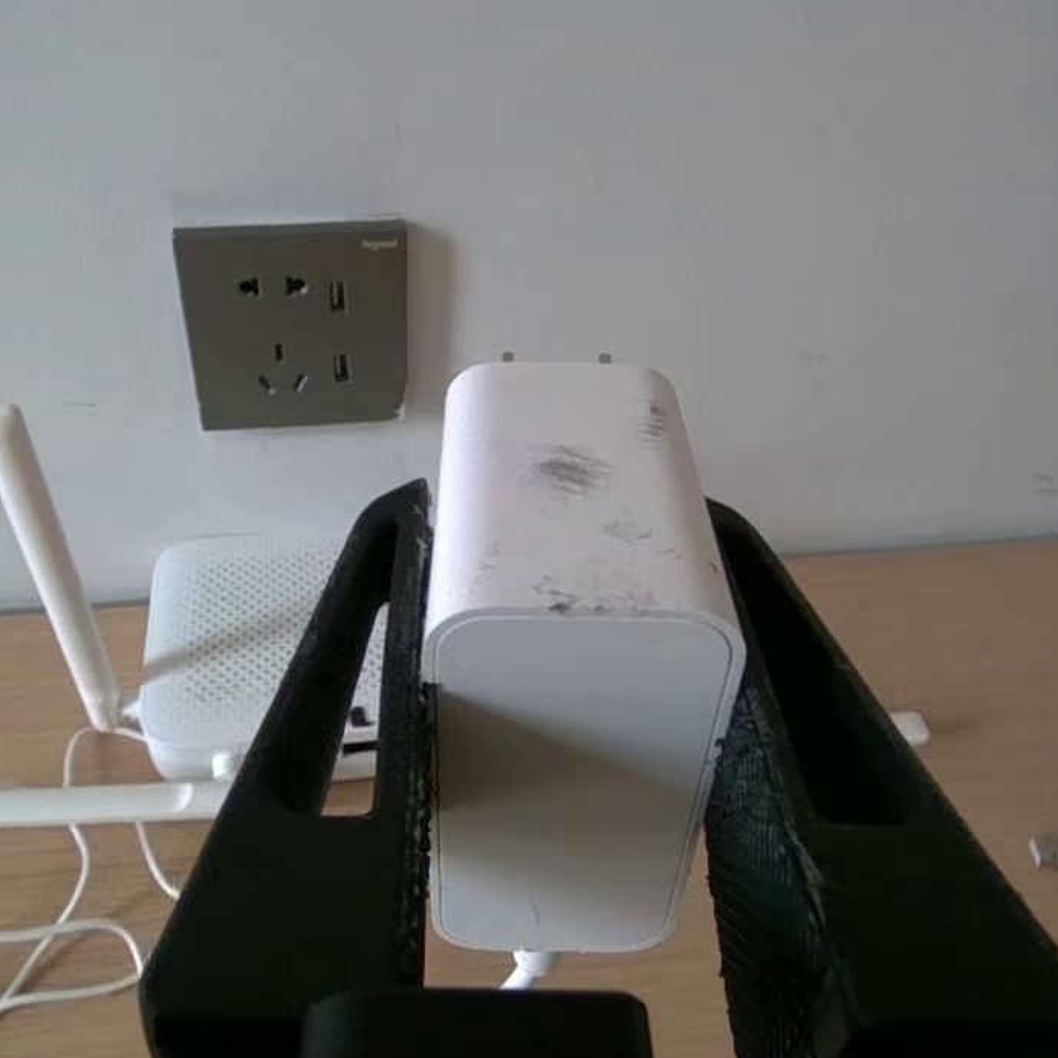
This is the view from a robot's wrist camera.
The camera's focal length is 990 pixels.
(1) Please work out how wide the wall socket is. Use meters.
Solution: 0.084 meters
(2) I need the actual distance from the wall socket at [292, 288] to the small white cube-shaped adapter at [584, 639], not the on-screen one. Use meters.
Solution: 0.313 meters
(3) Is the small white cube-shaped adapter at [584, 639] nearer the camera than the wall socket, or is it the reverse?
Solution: the small white cube-shaped adapter
